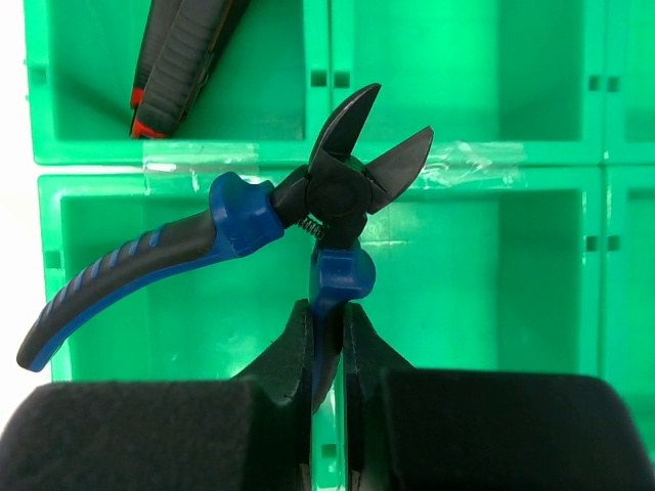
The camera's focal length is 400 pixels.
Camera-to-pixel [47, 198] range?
About 16.0 cm.
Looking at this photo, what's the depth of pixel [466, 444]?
About 3.0 cm.
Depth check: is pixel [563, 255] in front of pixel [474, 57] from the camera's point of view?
Yes.
